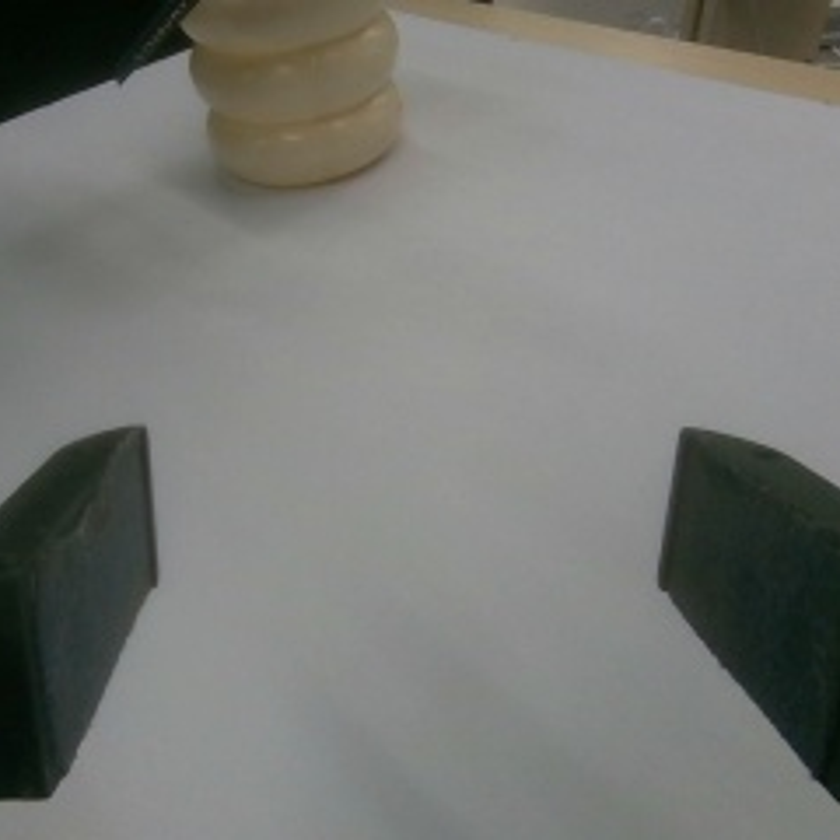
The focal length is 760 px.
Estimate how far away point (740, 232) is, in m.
0.310
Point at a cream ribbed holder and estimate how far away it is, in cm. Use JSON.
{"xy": [292, 57], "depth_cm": 33.9}
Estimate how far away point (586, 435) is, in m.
0.242
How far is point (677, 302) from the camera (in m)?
0.283
